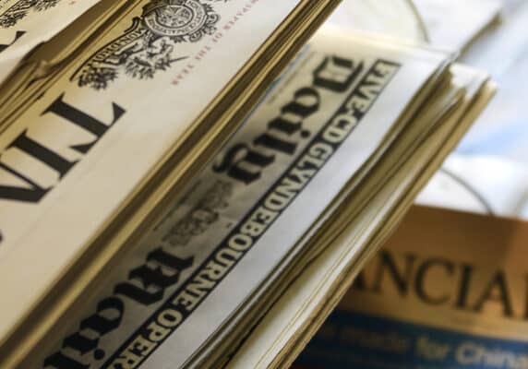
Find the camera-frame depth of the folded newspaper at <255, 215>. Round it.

~62 centimetres

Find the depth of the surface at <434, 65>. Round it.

~66 centimetres

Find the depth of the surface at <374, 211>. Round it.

~61 centimetres

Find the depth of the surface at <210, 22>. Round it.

~55 centimetres

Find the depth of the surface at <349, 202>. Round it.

~61 centimetres

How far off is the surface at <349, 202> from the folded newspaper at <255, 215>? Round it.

~5 centimetres

